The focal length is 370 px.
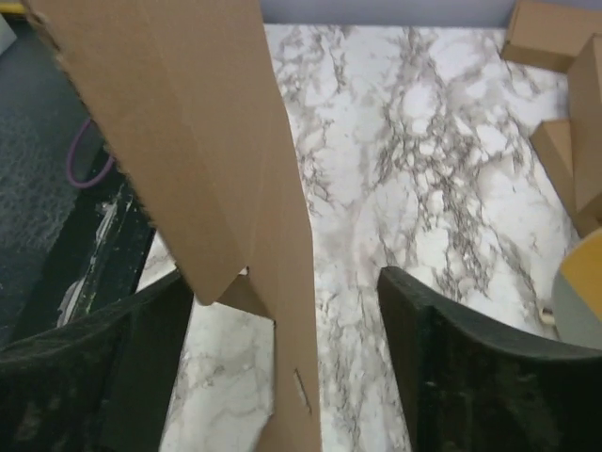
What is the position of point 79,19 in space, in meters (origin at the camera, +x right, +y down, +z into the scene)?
(-0.039, -0.036, 0.064)

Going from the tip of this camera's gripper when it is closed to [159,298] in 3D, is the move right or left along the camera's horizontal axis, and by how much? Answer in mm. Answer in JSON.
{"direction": "left", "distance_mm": 38}

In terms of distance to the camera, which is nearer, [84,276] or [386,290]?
[386,290]

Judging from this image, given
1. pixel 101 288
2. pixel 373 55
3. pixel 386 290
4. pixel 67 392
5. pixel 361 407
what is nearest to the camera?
pixel 67 392

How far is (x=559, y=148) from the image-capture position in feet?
1.59

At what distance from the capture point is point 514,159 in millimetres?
518

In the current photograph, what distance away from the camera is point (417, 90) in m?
0.59

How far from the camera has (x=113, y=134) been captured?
0.07m

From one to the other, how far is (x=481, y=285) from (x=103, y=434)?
433 millimetres

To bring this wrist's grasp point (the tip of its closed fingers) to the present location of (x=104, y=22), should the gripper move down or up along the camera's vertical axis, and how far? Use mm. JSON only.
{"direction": "up", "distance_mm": 57}

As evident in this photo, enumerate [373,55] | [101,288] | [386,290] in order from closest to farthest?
1. [386,290]
2. [101,288]
3. [373,55]

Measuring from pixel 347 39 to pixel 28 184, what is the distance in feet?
1.88

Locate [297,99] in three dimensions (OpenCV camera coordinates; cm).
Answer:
(-0.8, -20.7, 59.8)

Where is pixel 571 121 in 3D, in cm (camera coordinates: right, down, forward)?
(36.8, -14.5, 50.1)

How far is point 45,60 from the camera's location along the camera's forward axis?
2.234ft

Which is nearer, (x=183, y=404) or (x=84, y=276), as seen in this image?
(x=183, y=404)

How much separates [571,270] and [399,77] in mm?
413

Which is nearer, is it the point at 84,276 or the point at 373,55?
the point at 84,276

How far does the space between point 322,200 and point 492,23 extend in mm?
514

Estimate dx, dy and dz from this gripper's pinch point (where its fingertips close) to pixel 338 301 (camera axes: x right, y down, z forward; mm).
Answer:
(48, 68, 283)

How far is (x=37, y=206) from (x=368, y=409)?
514 millimetres

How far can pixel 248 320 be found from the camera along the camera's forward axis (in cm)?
42.8

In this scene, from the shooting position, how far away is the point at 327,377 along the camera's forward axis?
0.39 metres

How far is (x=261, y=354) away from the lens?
16.08 inches

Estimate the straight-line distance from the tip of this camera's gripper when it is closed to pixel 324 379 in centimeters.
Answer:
28.4

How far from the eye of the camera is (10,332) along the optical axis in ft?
1.42

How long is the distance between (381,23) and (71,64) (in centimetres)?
76.7
